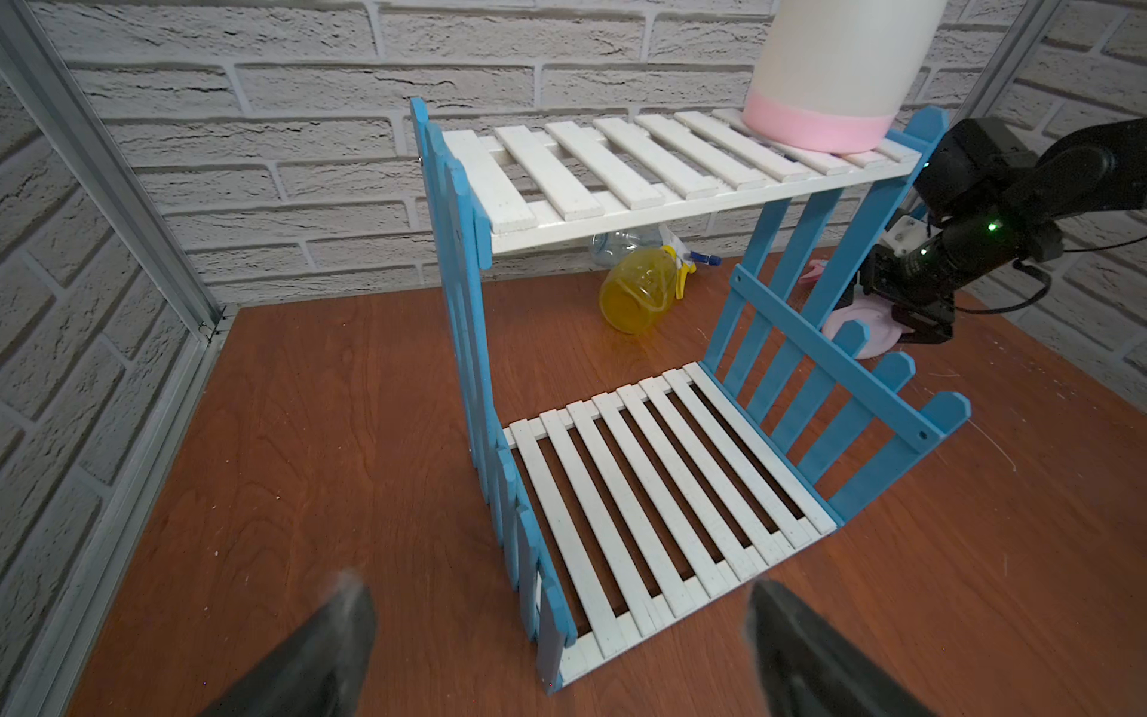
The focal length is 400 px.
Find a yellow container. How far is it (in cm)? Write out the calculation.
Location: (639, 290)
Endpoints: (606, 319), (675, 259)
Size in the image = sqrt((675 - 606)**2 + (319 - 259)**2) = 91 px
Real size ~ 11.9 cm
Distance from the camera = focal length * real size / size in the image = 400 * 11.9 / 91 = 52.3 cm
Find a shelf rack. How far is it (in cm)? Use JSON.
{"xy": [683, 165], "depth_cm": 20.7}
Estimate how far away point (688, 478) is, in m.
0.389
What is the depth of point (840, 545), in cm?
37.5
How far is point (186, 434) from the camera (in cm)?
41.0
